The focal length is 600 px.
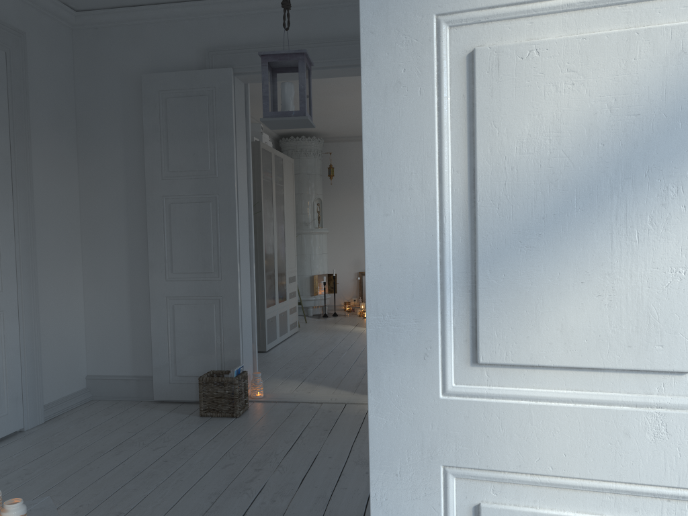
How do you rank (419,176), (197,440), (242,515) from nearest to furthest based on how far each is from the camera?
(419,176), (242,515), (197,440)

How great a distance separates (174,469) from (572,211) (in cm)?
269

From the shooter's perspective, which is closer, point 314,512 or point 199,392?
point 314,512

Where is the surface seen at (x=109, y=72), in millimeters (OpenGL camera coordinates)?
(-1700, 1423, -4324)

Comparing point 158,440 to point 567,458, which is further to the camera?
point 158,440

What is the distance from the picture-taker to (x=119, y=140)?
4.34 metres

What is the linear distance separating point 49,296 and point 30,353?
45 centimetres

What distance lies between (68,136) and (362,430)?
2.94m

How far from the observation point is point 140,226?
4.35m

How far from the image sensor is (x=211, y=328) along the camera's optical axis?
4.21m

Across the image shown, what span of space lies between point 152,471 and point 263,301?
322 centimetres

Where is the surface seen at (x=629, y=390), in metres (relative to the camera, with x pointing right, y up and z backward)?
(0.42, -0.18, -0.88)

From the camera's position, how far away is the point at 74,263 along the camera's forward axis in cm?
434

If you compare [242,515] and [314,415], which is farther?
[314,415]

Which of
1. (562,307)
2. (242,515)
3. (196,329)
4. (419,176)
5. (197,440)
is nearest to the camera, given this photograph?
(562,307)

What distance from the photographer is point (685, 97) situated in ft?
2.73

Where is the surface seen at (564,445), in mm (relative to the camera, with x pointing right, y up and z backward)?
(335, -269, -905)

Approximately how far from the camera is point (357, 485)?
2775mm

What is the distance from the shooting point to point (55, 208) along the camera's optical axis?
13.6 ft

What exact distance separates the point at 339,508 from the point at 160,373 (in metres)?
2.20

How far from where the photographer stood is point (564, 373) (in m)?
0.91

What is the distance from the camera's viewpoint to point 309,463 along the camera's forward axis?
3.07 metres

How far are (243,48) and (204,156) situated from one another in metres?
0.79
